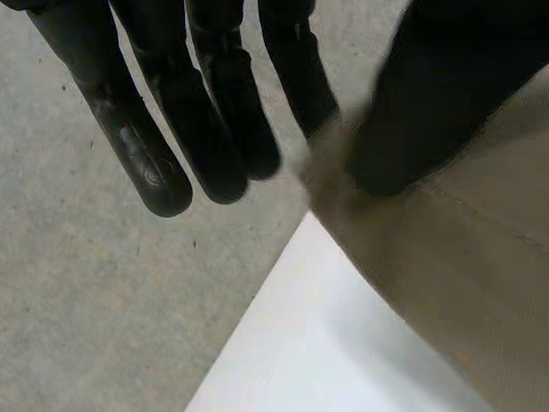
Could you tell me how far apart the spot at (185,330) and the spot at (273,119) really are in millimeters? Roughly is fine. Number only.
285

Depth check: which is nearer the camera, the spot at (370,321) or the spot at (329,328)?
spot at (370,321)

Looking at this photo, what's the depth of the spot at (5,320) in millimeters? Roughly is fine. Number only.
445

